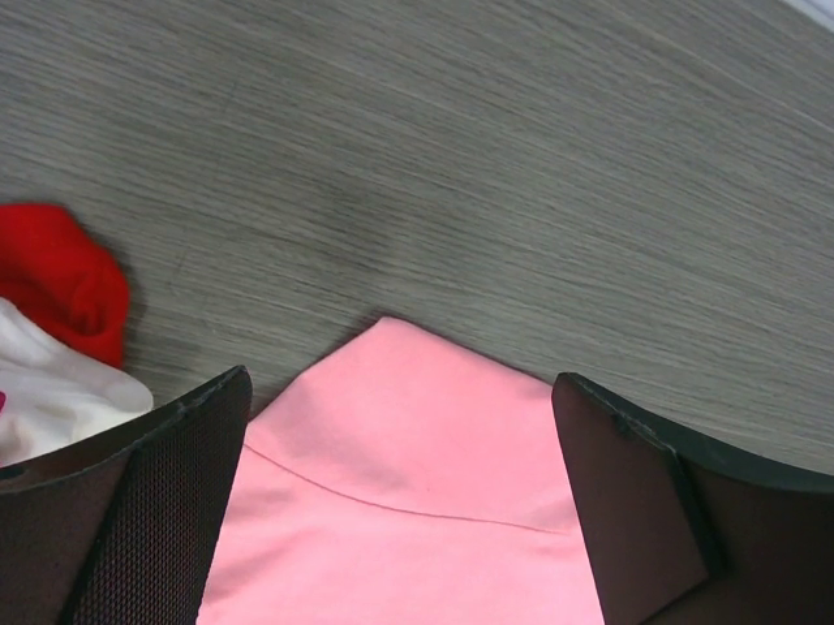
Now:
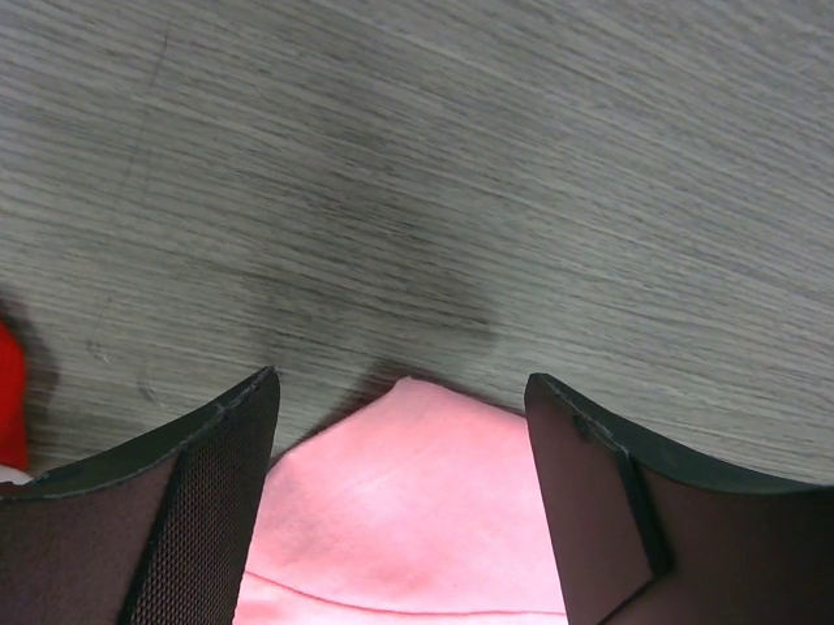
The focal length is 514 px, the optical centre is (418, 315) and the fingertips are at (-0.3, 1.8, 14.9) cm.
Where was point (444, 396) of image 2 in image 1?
[416, 333]
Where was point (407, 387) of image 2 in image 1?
[387, 324]
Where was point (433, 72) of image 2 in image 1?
[404, 106]
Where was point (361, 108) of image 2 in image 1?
[357, 129]
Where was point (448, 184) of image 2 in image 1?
[416, 180]
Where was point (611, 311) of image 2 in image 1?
[537, 275]
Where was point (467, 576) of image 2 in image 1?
[437, 482]
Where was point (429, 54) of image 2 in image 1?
[401, 95]
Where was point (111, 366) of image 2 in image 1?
[182, 301]
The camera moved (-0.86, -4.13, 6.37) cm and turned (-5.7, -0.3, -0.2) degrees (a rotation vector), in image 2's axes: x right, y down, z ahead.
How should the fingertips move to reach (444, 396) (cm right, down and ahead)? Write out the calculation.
In image 1: (416, 333)
Lens distortion: small
Without the rotation = (416, 333) rotated by (5.7, 0.3, 0.2) degrees = (419, 282)
Parallax in y = 282 − 396 = -114 px
Pixels from centre = 282 − 315 = -33 px
Depth = (focal length × move down − pixels from centre × move ahead) ÷ parallax = (514 × (-4.13) − (-33) × 6.37) ÷ (-114) = (-2122.82 − (-210.21)) ÷ (-114) = -1912.61 ÷ (-114) = 16.8 cm
Right of the camera = (x − centre x) × depth ÷ focal length = (444 − 418) × 16.8 ÷ 514 = 0.8 cm
Down from the camera = (y − centre y) × depth ÷ focal length = (396 − 315) × 16.8 ÷ 514 = 2.6 cm
Offset = (right, down, depth) − fingertips = (0.8, 2.6, 16.8) − (-0.3, 1.8, 14.9) = (1.1, 0.8, 1.9) cm
If I closed now, would that point be between the fingertips? no
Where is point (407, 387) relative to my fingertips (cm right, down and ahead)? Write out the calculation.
In image 1: (387, 324)
Lens distortion: small
Without the rotation = (387, 324) rotated by (5.7, 0.3, 0.2) degrees = (390, 273)
Parallax in y = 273 − 387 = -114 px
Pixels from centre = 273 − 315 = -42 px
Depth = (focal length × move down − pixels from centre × move ahead) ÷ parallax = (514 × (-4.13) − (-42) × 6.37) ÷ (-114) = (-2122.82 − (-267.54)) ÷ (-114) = -1855.28 ÷ (-114) = 16.3 cm
Right of the camera = (x − centre x) × depth ÷ focal length = (407 − 418) × 16.3 ÷ 514 = -0.3 cm
Down from the camera = (y − centre y) × depth ÷ focal length = (387 − 315) × 16.3 ÷ 514 = 2.3 cm
Offset = (right, down, depth) − fingertips = (-0.3, 2.3, 16.3) − (-0.3, 1.8, 14.9) = (0.0, 0.5, 1.4) cm
If I closed now, would that point be between the fingertips? maybe
